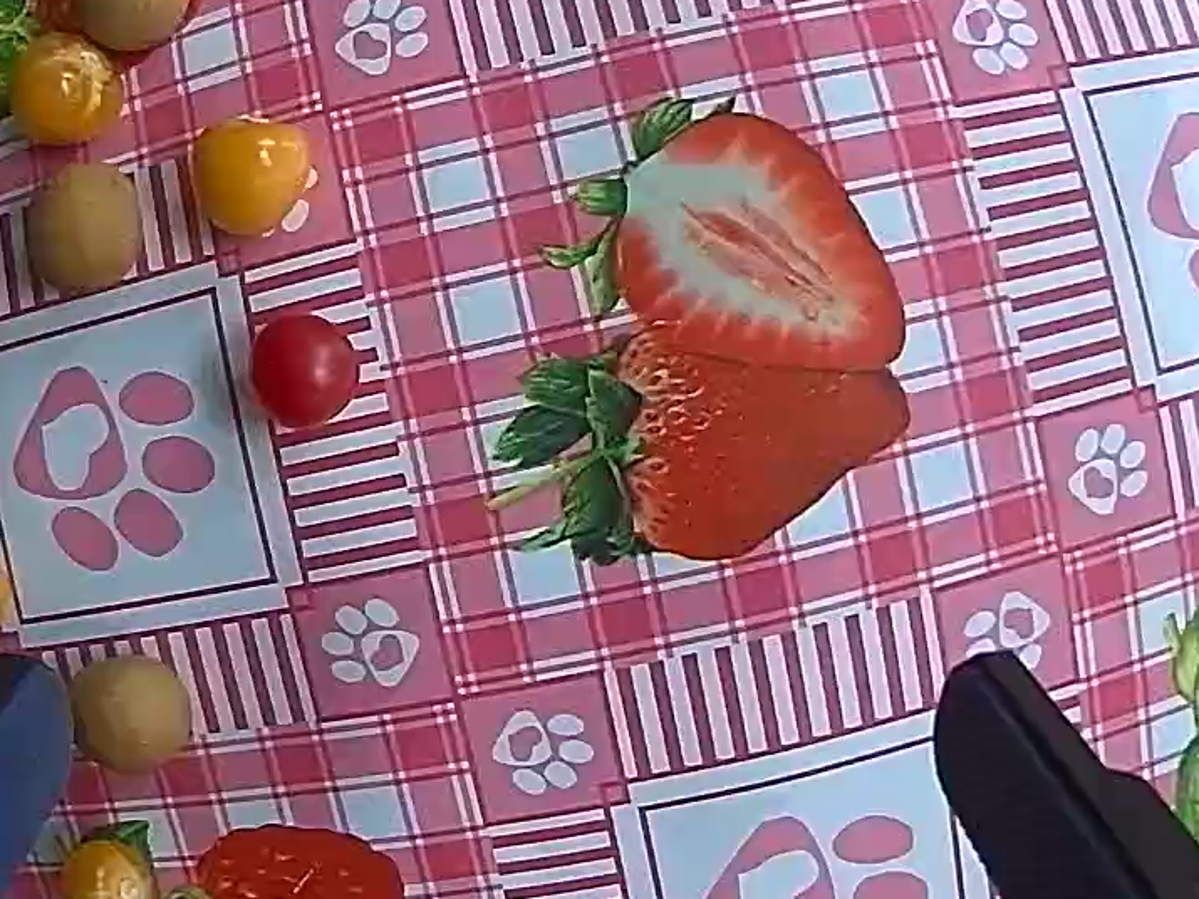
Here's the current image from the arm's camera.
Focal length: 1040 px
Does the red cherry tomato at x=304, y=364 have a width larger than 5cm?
No.

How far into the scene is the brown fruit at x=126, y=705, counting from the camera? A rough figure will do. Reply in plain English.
Approximately 19cm.

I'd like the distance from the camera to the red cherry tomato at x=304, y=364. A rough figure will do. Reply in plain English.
Close to 19cm.

